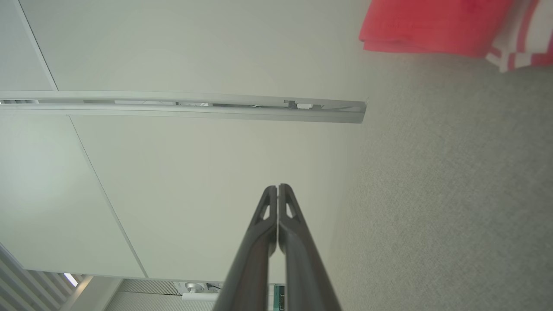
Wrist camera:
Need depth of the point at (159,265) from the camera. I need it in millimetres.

1013 millimetres

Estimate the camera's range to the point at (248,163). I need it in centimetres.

75.0 centimetres

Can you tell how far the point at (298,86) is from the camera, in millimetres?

636 millimetres

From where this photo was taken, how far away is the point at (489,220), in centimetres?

12.9 centimetres

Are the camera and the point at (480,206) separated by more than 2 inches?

yes

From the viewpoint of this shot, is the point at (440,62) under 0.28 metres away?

yes

